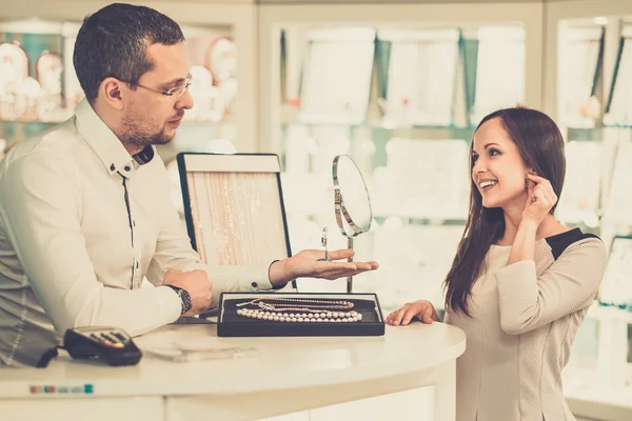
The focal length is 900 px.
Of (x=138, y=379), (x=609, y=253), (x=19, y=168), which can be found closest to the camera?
(x=138, y=379)

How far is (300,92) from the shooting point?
4.14 meters

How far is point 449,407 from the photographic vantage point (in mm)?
2035

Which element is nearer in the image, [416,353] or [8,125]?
[416,353]

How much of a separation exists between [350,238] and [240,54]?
67.8 inches

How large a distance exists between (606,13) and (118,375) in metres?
2.68

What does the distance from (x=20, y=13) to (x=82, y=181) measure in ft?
6.57

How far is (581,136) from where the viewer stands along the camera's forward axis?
3.83m

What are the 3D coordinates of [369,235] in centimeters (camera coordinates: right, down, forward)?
(25, 11, 417)

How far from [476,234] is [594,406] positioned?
162cm

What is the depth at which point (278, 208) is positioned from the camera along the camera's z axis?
2875 millimetres

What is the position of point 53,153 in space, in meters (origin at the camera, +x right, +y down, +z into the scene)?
(-0.61, -0.13, 2.08)

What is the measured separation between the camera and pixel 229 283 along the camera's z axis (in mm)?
2428

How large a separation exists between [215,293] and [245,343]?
1.57ft

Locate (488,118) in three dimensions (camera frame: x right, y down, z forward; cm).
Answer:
(46, -25, 241)

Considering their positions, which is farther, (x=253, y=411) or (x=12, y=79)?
(x=12, y=79)

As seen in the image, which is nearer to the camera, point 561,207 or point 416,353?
point 416,353

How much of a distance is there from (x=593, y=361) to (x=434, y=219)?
928 millimetres

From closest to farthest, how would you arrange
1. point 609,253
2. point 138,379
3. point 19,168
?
point 138,379 → point 19,168 → point 609,253

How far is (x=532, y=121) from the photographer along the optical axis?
2.35 metres

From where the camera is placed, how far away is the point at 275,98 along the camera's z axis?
3914 mm

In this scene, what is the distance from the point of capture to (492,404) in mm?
2221

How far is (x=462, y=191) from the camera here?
13.4ft
